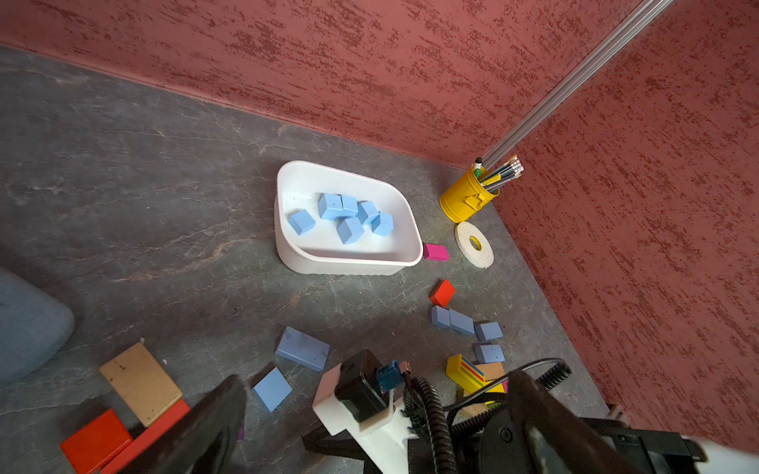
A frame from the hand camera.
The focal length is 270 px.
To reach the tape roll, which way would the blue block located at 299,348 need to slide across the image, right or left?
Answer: right
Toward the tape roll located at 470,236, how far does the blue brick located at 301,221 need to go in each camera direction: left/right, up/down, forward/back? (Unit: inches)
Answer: 14 right, 1 down, 11 forward
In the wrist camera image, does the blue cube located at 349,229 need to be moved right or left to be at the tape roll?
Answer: right
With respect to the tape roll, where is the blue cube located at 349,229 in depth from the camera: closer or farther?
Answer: closer
